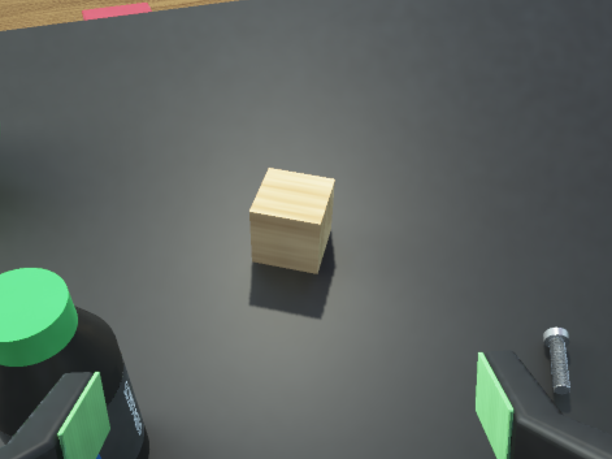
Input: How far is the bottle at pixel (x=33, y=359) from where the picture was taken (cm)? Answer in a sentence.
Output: The camera's distance to the bottle at pixel (x=33, y=359) comes out to 19.3 centimetres.
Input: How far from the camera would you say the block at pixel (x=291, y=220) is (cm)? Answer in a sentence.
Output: The block at pixel (x=291, y=220) is at a depth of 32.4 centimetres.
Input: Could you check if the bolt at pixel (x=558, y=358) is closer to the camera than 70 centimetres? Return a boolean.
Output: True
